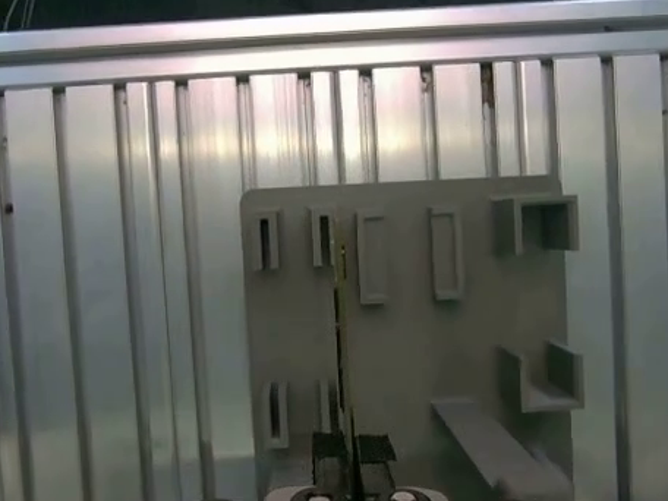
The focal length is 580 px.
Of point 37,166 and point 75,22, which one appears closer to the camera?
point 37,166

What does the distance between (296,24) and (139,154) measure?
132 mm

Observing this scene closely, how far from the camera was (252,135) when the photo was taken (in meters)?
0.38

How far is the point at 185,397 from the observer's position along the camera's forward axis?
379mm

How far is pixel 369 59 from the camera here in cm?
37.3

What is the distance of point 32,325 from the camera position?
372 millimetres

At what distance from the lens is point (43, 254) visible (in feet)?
1.21

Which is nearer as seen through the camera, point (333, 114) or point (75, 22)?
point (333, 114)

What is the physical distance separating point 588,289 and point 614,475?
0.13 metres

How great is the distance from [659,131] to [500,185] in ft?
0.38

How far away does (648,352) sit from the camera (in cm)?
39.3

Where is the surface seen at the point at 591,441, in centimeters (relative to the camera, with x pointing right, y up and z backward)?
(17.1, -12.7, -39.4)

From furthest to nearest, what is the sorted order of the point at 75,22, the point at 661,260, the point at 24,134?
the point at 75,22
the point at 661,260
the point at 24,134

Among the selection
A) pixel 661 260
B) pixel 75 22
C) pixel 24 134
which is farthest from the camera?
pixel 75 22

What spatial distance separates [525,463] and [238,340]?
0.19 m

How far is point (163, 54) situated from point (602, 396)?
36.6 cm

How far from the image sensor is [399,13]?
371 millimetres

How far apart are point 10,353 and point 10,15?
3.454 ft

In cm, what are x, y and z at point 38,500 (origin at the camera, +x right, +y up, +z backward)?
(-19.6, -16.6, -37.8)

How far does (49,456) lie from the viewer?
0.38 metres

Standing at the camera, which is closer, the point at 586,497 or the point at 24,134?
the point at 24,134

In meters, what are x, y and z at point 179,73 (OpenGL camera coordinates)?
(-0.100, 0.114, -0.368)

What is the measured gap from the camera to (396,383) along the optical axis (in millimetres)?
378
